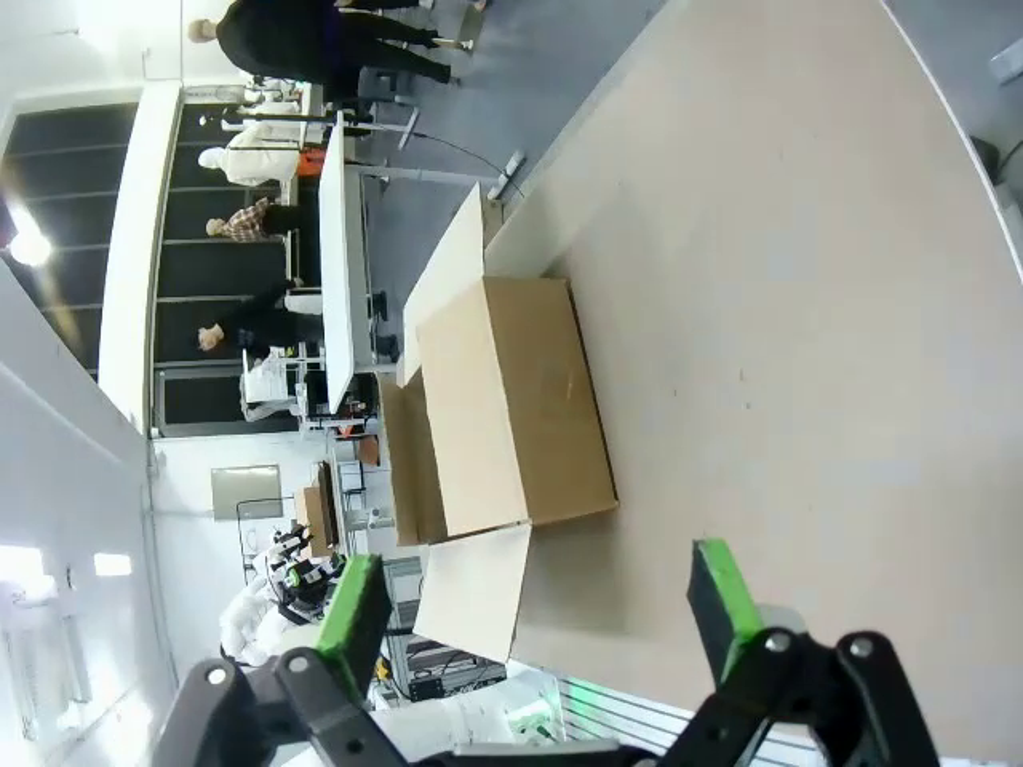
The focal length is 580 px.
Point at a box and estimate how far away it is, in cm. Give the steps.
Location: (491, 427)
Edge pixels: (463, 290), (520, 590)
Apparent span = sqrt((520 - 463)^2 + (590 - 290)^2) = 305 px
True span ≈ 30.2 cm
Depth = focal length * true span / apparent span = 580 * 30.2 / 305 = 57.4 cm
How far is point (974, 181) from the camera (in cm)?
23.0
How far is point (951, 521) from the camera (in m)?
0.258
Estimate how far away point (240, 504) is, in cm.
515.8
